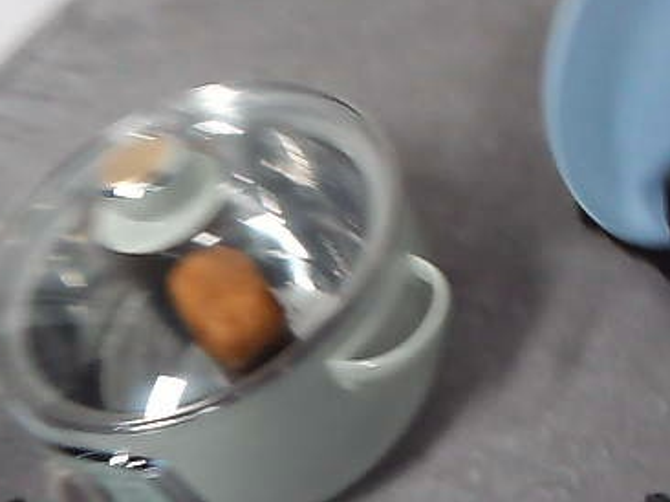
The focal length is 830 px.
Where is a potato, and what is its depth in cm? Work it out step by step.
Position in the image: (226, 306)
Edges: (189, 331), (266, 281)
Apparent span = √((266 - 189)² + (331 - 281)²) = 92 px
Physical span ≈ 5.3 cm
Distance from the camera = focal length × physical span / apparent span = 830 × 5.3 / 92 = 47.8 cm
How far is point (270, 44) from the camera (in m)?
0.794
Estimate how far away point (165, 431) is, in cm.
37.9
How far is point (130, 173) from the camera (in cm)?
40.6
